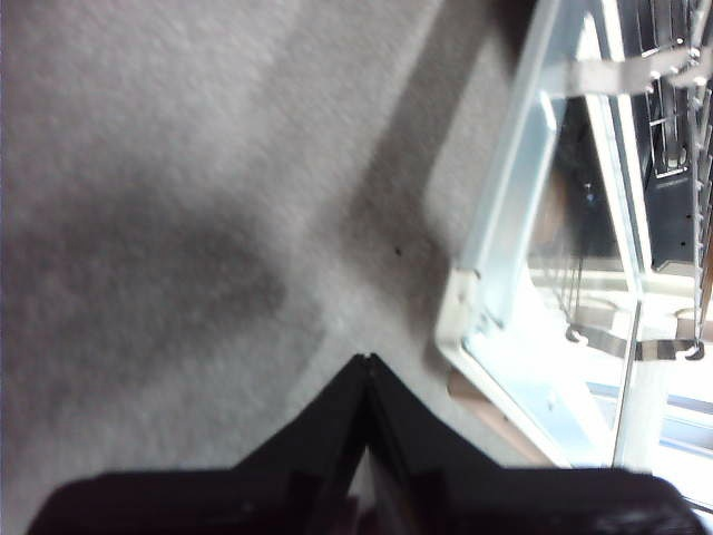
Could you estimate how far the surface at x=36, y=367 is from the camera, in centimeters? 10 cm
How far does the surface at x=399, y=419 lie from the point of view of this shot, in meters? 0.09 m
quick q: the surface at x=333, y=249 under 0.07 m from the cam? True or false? false
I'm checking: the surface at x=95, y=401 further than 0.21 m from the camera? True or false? false
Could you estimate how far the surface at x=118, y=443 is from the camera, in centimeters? 11 cm
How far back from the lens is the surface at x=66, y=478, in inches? 4 in
